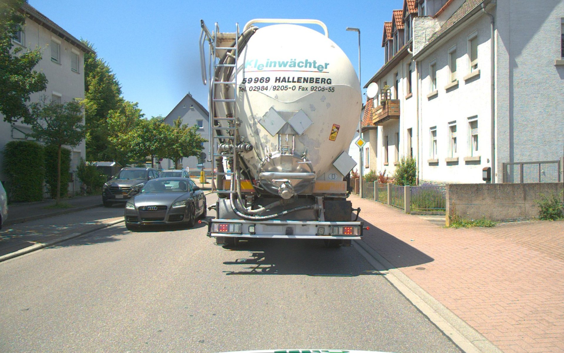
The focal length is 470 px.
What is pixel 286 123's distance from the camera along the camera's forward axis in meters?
6.98

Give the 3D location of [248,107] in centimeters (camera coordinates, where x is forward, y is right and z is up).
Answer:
(710, -58, 94)

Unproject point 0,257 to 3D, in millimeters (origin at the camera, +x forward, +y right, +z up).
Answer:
(8755, -5287, -1478)

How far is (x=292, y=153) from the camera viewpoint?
6.83 m

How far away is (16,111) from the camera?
12518 mm

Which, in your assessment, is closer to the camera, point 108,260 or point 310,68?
point 310,68

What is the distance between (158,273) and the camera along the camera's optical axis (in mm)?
7148

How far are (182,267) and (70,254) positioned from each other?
10.2 feet

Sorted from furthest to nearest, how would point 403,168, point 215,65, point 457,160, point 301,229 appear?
point 403,168 > point 457,160 > point 215,65 > point 301,229

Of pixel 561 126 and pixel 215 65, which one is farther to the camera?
pixel 561 126

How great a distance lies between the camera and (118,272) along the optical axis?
738 cm

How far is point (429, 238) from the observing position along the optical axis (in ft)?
33.7

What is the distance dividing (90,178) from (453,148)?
19.7 m

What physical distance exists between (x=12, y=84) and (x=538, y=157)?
1548cm

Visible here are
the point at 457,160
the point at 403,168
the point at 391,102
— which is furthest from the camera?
the point at 391,102

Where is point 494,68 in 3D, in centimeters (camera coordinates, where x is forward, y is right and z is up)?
(1579, 693, 334)

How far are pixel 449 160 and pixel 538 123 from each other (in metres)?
4.83

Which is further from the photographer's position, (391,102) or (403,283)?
(391,102)

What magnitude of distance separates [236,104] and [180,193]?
7.20 m

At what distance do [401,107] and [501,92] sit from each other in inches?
470

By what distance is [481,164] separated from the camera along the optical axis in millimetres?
17098

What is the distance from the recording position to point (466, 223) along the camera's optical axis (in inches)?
465

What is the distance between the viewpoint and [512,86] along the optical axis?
15680 millimetres
